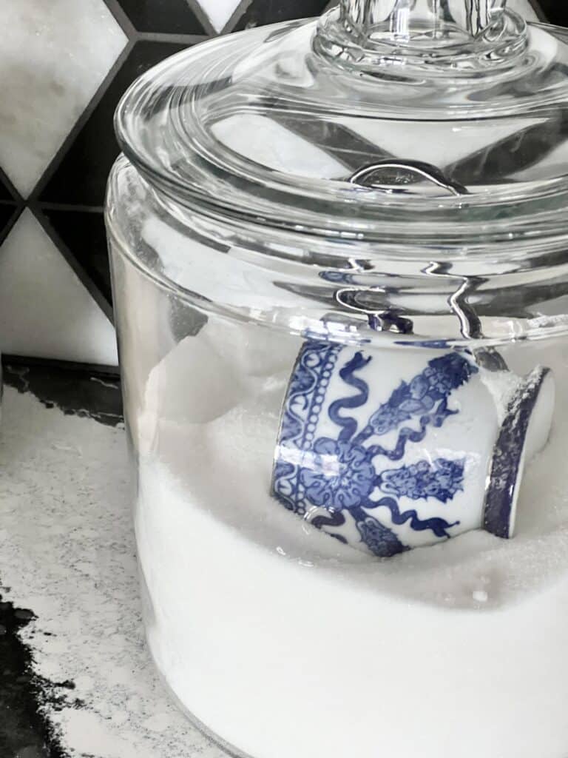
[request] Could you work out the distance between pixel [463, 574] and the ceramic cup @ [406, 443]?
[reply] 3.9 centimetres
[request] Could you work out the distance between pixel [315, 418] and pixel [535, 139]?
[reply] 9.6 centimetres
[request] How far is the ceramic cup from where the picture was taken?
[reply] 39.3 centimetres
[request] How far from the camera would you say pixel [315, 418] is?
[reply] 39.9 centimetres
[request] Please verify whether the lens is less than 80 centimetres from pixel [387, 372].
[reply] Yes
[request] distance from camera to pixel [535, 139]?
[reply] 38.8 centimetres
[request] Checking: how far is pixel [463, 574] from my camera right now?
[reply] 39.4 centimetres
